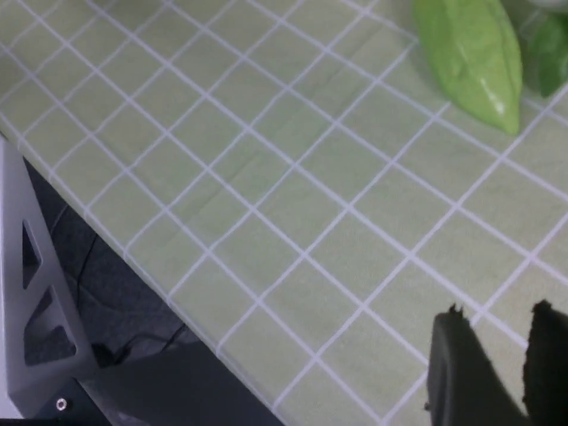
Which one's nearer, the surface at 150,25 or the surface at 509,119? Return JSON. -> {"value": "surface at 509,119"}
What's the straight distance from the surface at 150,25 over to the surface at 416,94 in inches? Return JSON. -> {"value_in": 8.7}
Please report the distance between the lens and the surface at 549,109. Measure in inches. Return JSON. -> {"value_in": 12.8}
